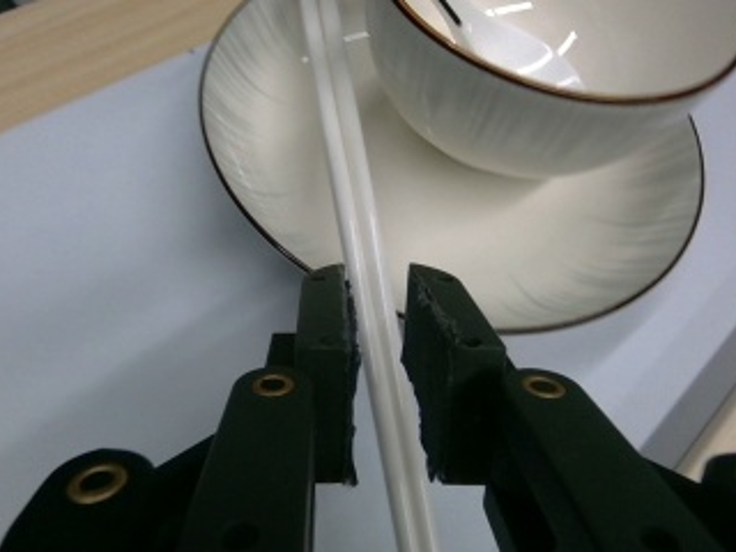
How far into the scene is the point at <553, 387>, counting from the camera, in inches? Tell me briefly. Relative to the camera, the point at <553, 387> sits at a depth of 2.8 in.
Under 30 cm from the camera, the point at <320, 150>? Yes
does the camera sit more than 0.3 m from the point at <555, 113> No
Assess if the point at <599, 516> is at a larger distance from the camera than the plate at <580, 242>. No
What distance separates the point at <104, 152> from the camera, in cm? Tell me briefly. Relative to the camera, the point at <104, 152> sits at a depth of 18.7 cm.
